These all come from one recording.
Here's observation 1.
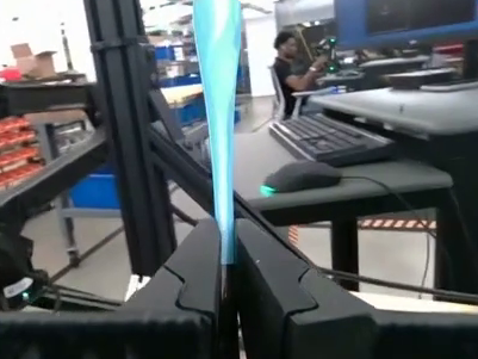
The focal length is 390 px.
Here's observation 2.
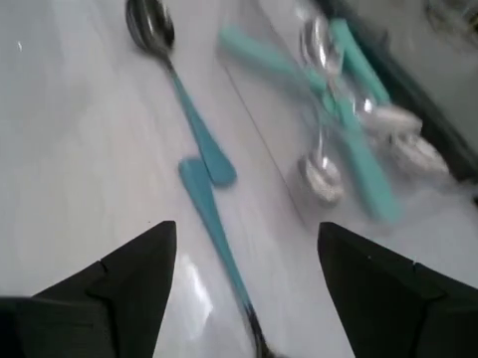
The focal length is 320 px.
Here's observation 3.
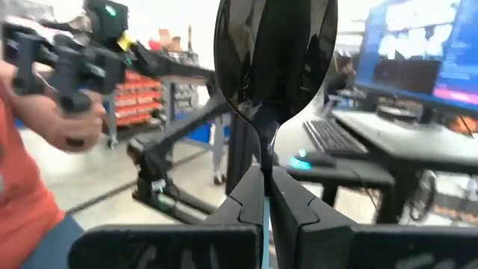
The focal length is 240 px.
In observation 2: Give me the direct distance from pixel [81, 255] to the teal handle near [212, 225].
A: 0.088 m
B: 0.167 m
A: 0.088 m
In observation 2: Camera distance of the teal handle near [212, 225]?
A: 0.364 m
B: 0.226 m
B: 0.226 m
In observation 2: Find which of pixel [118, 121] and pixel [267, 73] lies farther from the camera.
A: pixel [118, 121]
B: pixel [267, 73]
B: pixel [267, 73]
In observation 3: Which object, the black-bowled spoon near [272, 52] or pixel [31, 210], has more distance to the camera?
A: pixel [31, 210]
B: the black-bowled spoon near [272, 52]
A: pixel [31, 210]
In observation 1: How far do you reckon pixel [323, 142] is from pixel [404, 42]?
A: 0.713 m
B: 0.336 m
B: 0.336 m
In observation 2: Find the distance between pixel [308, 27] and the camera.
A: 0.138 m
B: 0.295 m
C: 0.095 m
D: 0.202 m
B: 0.295 m
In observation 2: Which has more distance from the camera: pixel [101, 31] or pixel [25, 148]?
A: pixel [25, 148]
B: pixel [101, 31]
B: pixel [101, 31]
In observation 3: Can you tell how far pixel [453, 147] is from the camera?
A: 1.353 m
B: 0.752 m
B: 0.752 m
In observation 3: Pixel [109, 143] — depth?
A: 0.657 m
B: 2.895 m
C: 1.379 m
B: 2.895 m
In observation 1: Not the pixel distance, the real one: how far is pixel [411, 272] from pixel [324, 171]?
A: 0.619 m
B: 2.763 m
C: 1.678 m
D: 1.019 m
C: 1.678 m
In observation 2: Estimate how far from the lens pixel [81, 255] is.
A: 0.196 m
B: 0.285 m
A: 0.196 m
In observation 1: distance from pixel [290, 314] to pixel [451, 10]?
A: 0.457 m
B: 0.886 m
B: 0.886 m
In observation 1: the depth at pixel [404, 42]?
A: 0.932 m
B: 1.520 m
A: 0.932 m
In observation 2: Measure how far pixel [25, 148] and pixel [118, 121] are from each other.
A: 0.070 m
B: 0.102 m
A: 0.070 m
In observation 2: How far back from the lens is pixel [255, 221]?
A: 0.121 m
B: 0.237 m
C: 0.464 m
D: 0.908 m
B: 0.237 m
